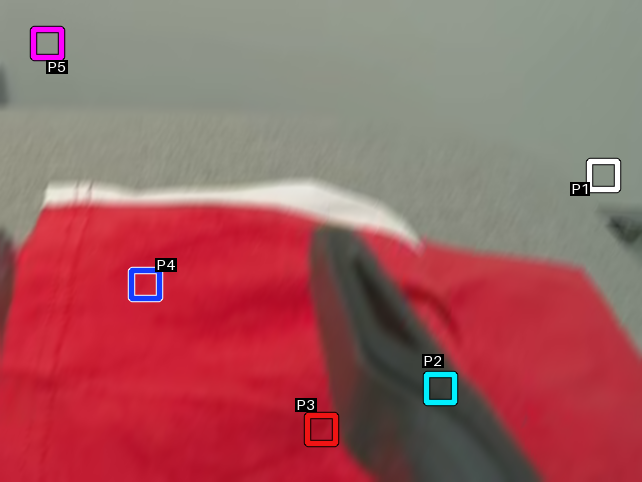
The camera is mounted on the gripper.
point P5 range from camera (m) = 0.667
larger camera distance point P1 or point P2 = point P1
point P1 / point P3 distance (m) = 0.792
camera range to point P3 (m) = 0.204
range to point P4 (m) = 0.213
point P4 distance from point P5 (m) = 0.536
